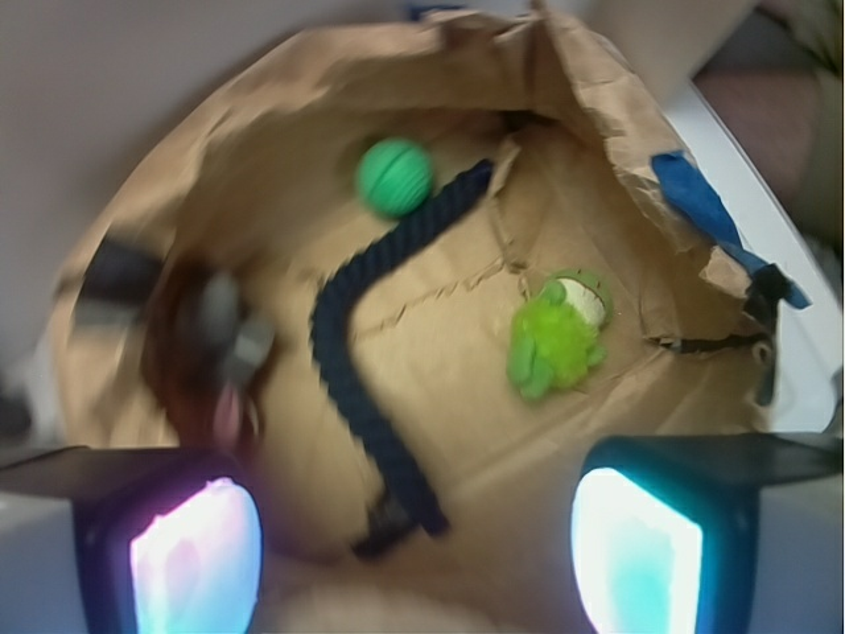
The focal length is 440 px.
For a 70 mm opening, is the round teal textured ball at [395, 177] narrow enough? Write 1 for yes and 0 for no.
1
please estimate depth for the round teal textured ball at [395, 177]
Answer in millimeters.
231 mm
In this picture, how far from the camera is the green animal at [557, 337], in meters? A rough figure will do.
0.21 m
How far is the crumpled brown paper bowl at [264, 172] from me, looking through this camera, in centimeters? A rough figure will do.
23 cm
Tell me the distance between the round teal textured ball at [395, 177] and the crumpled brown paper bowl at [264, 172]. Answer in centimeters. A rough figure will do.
7 cm
